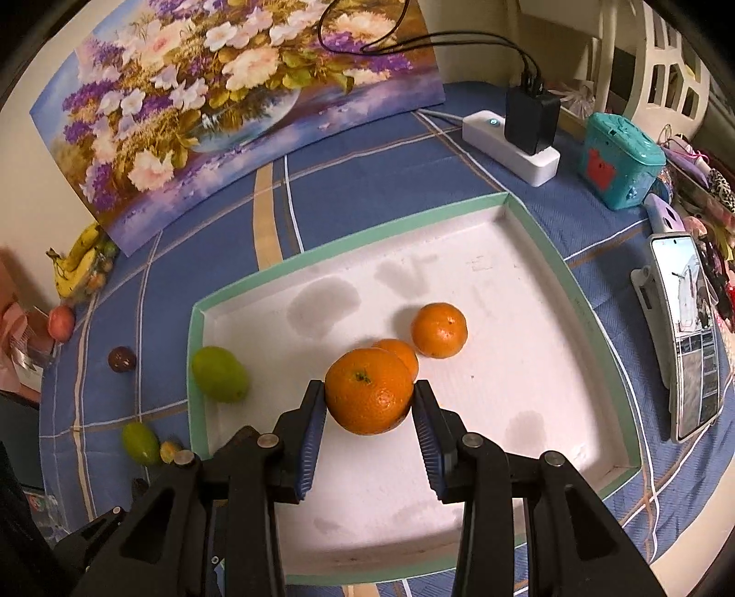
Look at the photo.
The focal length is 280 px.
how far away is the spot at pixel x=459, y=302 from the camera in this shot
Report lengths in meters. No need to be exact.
Close to 0.19 m.
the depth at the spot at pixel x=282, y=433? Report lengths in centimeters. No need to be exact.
It's about 9 cm away.
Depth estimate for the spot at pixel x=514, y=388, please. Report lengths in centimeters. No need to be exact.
16 cm, roughly.
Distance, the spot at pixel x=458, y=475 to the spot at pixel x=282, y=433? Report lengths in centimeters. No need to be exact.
That's roughly 6 cm.
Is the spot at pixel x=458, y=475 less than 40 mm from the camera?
Nope.
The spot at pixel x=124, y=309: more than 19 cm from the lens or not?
Yep.
